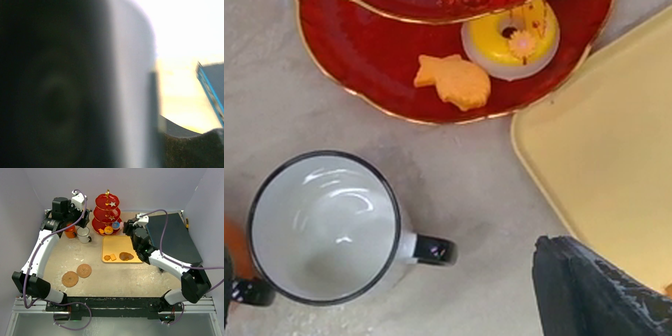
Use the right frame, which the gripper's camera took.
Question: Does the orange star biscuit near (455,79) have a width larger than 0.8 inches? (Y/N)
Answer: Y

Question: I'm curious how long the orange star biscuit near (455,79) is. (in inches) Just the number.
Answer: 2.3

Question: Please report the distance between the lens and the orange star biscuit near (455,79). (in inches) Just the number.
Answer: 17.8

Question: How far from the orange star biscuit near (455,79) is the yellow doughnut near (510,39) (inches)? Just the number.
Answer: 1.9

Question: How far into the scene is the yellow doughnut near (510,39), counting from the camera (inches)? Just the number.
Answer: 17.6

